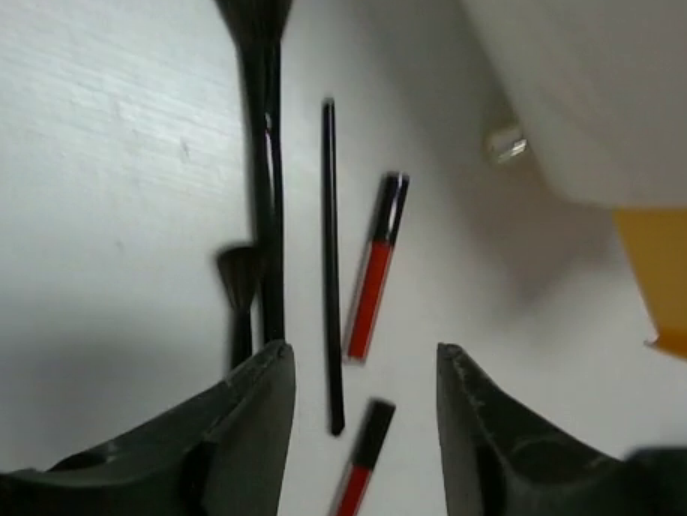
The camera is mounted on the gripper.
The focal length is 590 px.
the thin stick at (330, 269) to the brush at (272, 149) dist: 68 millimetres
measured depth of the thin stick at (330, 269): 309 millimetres
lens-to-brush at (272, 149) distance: 285 millimetres
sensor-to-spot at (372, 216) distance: 320 millimetres
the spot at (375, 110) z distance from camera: 316 millimetres
